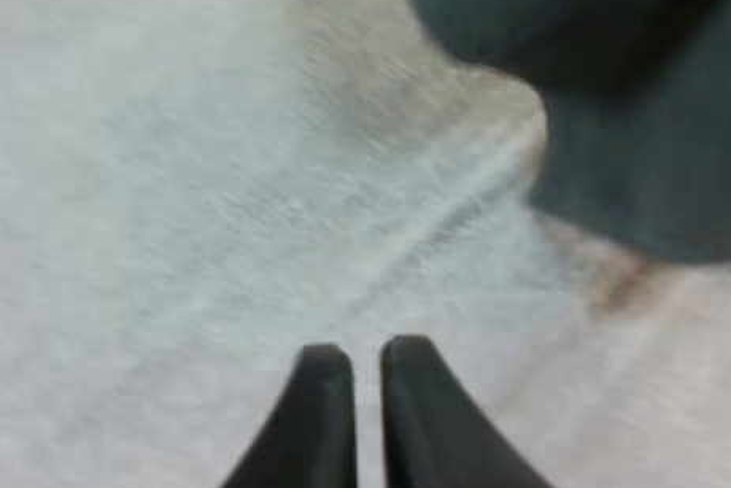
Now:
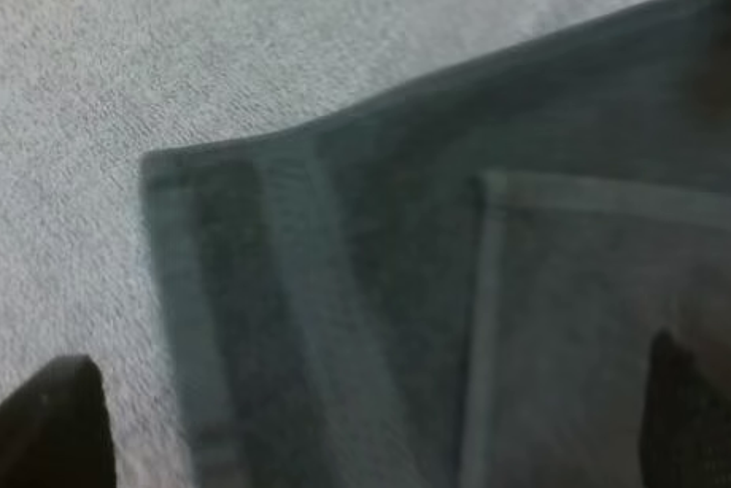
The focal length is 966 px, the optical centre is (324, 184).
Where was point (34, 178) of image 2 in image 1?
[9, 221]
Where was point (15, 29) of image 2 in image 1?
[4, 105]
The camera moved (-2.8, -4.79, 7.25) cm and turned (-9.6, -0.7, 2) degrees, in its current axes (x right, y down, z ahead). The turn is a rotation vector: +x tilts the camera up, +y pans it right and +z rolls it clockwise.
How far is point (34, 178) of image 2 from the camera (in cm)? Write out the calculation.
Match in image 1: (9, 221)
Lens distortion: small
With the camera's turn undone = (9, 221) rotated by (9.6, 0.7, -2) degrees = (19, 69)
Parallax in y = 69 - 178 = -109 px
Pixels from centre = 69 - 184 = -115 px
Depth = (focal length * move down - pixels from centre * move ahead) / parallax = (966 * (-4.79) - (-115) * 7.25) / (-109) = (-4627.14 - (-833.75)) / (-109) = -3793.39 / (-109) = 34.8 cm
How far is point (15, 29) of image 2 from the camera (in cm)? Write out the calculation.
Match in image 1: (4, 105)
Lens distortion: small
With the camera's turn undone = (4, 105) rotated by (9.6, 0.7, -2) degrees = (3, -50)
Parallax in y = -50 - 29 = -79 px
Pixels from centre = -50 - 184 = -234 px
Depth = (focal length * move down - pixels from centre * move ahead) / parallax = (966 * (-4.79) - (-234) * 7.25) / (-79) = (-4627.14 - (-1696.5)) / (-79) = -2930.64 / (-79) = 37.1 cm
